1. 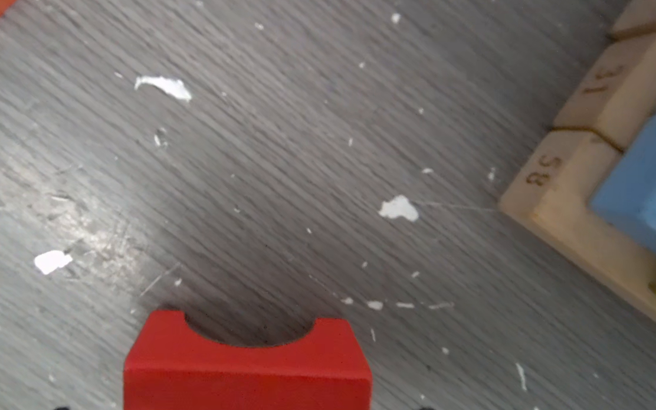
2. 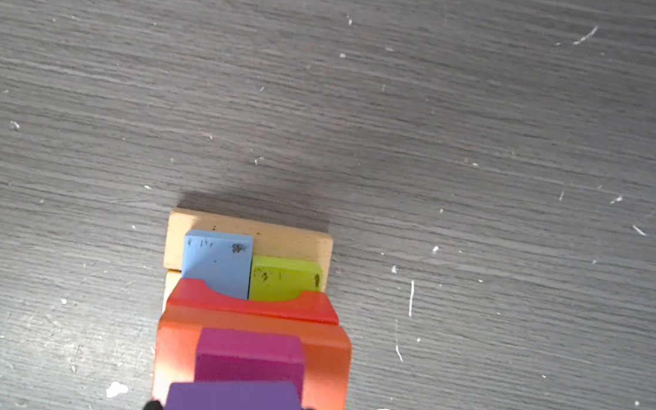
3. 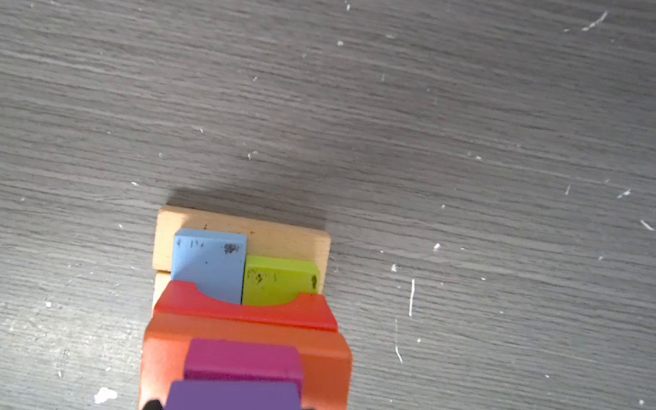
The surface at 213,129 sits 170mm from the camera.
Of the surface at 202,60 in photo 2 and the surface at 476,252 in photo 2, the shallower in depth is the surface at 202,60 in photo 2.
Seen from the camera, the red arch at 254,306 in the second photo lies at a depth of 138mm.
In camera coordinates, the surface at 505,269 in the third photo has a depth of 205mm.
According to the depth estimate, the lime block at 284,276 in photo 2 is 164mm from the camera.
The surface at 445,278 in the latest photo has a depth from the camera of 200mm.
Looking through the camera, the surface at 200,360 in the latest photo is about 98mm away.
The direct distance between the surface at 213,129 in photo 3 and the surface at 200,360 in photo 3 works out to 102mm.
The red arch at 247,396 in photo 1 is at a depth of 93mm.
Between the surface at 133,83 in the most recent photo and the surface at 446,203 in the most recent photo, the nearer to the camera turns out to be the surface at 133,83 in the most recent photo.
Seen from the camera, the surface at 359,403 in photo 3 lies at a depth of 200mm.
